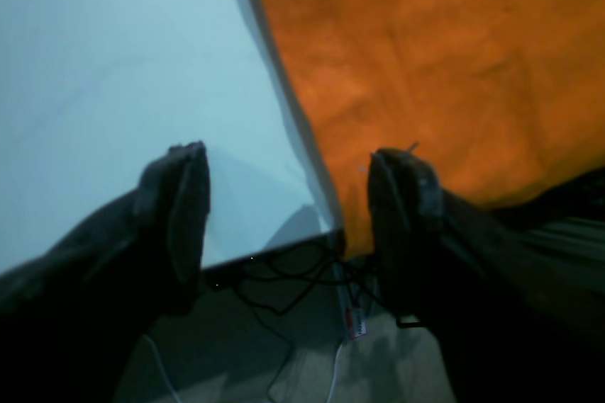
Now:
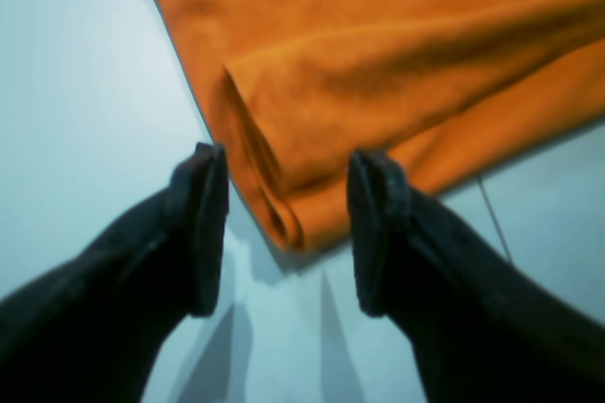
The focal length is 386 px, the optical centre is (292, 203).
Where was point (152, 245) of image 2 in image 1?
on the gripper
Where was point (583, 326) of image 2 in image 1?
on the gripper
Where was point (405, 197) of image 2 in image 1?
on the gripper
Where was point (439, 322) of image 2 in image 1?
on the gripper
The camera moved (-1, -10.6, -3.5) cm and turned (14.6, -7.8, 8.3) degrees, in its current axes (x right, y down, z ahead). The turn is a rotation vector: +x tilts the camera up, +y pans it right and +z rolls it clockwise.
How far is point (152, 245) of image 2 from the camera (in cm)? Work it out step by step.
Match in image 1: it moves with the camera, so can't triangulate
Depth by eye ≈ 7.4 cm
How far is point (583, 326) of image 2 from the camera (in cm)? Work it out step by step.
Match in image 1: it moves with the camera, so can't triangulate
Depth by eye ≈ 5.4 cm
